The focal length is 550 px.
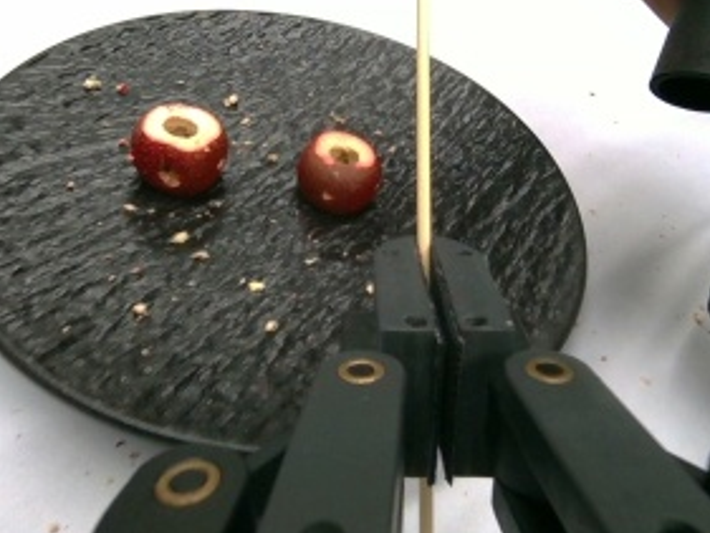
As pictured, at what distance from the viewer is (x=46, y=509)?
0.127 metres

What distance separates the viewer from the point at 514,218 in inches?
7.91

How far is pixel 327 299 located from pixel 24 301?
3.15 inches

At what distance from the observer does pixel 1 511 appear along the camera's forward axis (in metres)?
0.126

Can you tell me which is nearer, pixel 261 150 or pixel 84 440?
pixel 84 440

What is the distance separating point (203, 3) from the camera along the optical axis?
28.9 cm

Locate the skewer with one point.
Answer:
(420, 102)

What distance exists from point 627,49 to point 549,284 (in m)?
0.270

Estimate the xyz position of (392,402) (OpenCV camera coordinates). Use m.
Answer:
(0.004, 0.016, 0.064)

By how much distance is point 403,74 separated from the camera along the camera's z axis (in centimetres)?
24.8

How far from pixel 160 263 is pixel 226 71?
0.105m

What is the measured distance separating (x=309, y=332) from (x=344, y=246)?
0.128 feet

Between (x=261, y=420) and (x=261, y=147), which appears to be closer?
(x=261, y=420)

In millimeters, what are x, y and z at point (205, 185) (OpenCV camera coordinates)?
(-50, -27, 185)

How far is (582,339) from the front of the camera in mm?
191

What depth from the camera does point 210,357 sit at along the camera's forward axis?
142mm

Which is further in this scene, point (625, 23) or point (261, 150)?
point (625, 23)

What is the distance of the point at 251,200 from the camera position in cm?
19.1
